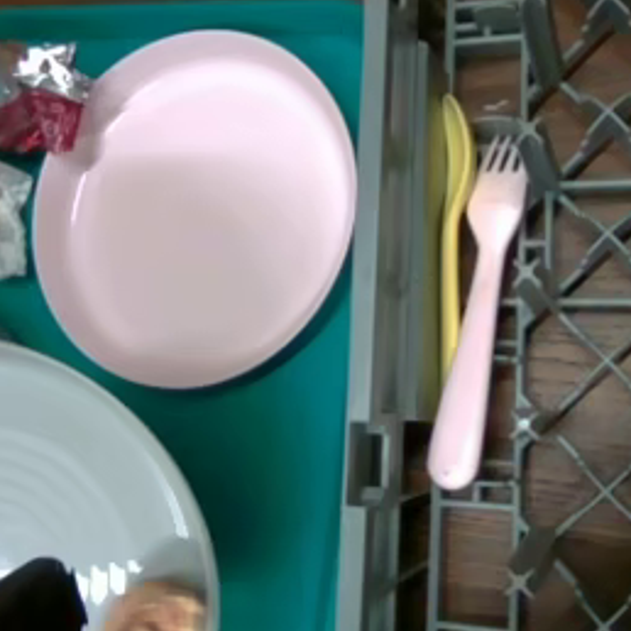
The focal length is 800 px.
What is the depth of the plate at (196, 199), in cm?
41.3
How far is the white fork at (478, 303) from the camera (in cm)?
35.3
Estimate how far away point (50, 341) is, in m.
0.44
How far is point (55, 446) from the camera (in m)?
0.30
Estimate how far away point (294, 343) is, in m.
0.40
